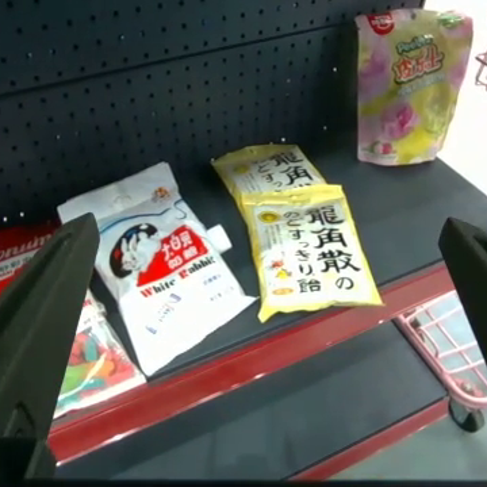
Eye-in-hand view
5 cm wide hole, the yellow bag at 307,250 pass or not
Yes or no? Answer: no
